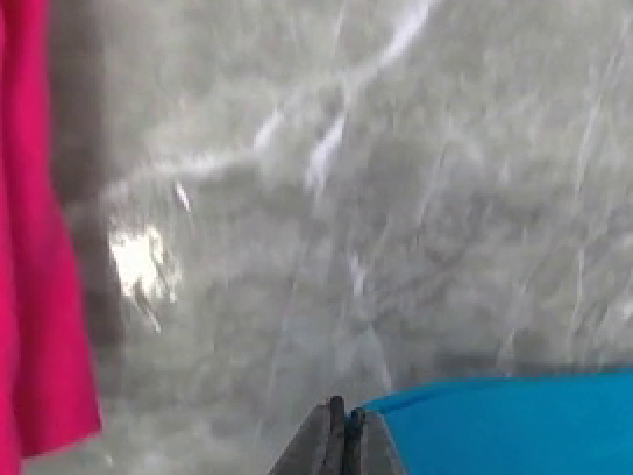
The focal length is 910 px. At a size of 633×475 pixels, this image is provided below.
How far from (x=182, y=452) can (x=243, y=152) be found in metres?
0.08

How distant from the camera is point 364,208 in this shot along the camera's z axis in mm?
247

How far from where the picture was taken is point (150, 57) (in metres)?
0.24

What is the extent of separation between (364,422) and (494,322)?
12.2 centimetres

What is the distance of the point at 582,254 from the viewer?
0.831 feet

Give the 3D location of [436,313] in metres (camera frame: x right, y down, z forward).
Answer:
(0.033, 0.021, 0.248)

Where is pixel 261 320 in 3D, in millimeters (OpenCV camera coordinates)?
(-14, 22, 244)

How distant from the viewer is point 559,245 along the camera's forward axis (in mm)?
253

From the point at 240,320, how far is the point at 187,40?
0.241 ft

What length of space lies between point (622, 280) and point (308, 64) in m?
0.11

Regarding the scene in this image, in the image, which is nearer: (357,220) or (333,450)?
(333,450)

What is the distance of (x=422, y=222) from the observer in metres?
0.25

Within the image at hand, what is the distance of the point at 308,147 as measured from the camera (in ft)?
0.81

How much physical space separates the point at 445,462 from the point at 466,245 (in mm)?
60

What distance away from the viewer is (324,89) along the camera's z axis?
0.25 meters

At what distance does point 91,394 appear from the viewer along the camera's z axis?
199mm

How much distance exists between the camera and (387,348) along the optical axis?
0.25 metres

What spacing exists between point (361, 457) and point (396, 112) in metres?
0.15

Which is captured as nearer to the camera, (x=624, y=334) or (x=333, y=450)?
(x=333, y=450)

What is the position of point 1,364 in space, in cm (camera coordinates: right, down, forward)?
(-5.8, 2.4, 17.3)
